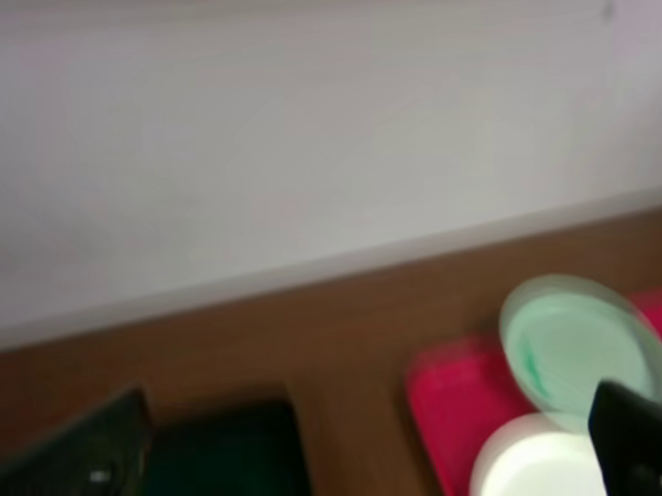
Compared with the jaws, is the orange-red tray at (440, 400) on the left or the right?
Right.
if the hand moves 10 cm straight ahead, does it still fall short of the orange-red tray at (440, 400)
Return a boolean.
True
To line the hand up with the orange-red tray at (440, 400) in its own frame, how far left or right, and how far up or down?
Right by 7.5 cm, down by 30.1 cm.
